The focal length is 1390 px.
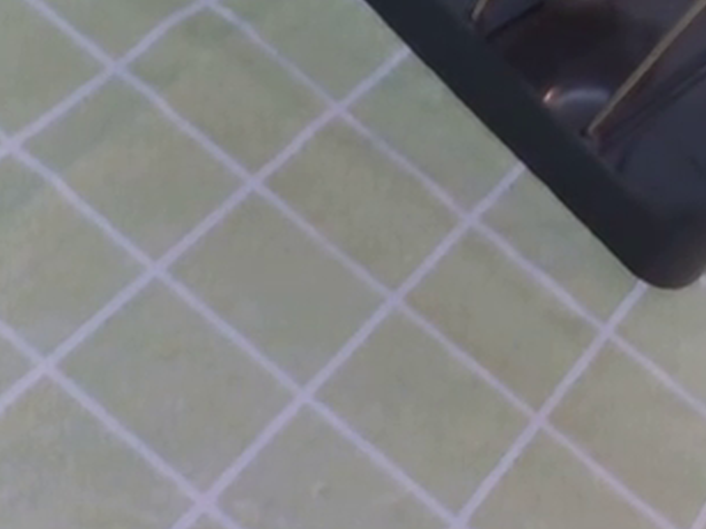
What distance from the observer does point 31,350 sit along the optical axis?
317 millimetres

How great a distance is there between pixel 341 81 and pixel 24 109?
0.092 metres

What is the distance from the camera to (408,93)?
0.404 meters

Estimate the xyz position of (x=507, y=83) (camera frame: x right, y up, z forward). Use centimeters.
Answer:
(4.3, 5.0, 39.5)

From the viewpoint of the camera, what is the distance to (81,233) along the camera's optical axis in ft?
1.114

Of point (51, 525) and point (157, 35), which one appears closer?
point (51, 525)

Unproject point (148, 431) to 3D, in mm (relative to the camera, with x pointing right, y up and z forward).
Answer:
(-47, -38, 317)

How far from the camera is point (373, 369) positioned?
34.9cm

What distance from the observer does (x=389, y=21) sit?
0.414 meters

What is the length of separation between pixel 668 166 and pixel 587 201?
48 millimetres

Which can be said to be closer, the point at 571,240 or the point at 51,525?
the point at 51,525

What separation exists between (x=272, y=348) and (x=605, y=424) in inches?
3.60

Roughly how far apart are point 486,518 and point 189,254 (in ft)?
0.322

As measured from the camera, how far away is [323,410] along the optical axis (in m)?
0.337

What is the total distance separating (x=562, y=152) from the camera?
1.283 feet

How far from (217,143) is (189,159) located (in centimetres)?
1.0

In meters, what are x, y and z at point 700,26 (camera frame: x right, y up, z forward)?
(0.113, 0.077, 0.467)

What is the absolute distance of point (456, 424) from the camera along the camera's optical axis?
34.8cm

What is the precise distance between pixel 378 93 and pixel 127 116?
75 millimetres

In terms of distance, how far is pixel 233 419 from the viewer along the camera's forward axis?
12.86 inches
